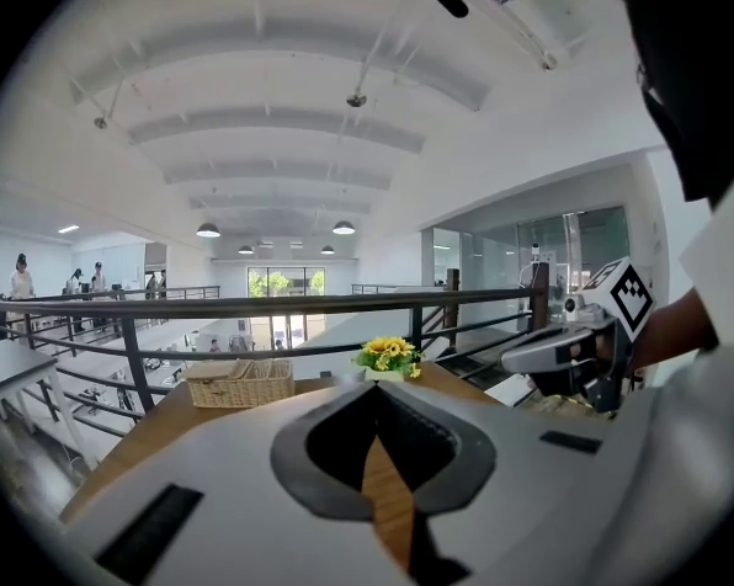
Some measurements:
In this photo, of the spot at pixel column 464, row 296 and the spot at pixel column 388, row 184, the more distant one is the spot at pixel column 388, row 184.
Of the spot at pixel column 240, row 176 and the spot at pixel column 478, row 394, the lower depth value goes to the spot at pixel column 478, row 394.
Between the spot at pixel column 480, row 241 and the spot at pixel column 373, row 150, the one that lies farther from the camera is the spot at pixel column 480, row 241.
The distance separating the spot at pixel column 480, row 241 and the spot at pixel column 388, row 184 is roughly 288 centimeters.
